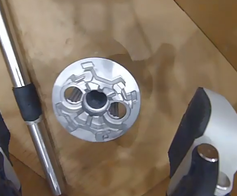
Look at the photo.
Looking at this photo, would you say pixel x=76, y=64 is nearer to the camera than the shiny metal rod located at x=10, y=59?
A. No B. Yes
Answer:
B.
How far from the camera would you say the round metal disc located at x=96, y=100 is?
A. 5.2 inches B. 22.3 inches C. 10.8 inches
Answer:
A.
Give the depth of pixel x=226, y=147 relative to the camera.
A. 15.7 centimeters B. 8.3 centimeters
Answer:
B.
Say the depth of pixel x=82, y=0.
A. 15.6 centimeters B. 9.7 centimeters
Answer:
A.
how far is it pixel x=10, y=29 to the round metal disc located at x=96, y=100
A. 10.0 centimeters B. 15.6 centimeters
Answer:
A.
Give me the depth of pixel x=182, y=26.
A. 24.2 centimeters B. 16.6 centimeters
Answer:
B.
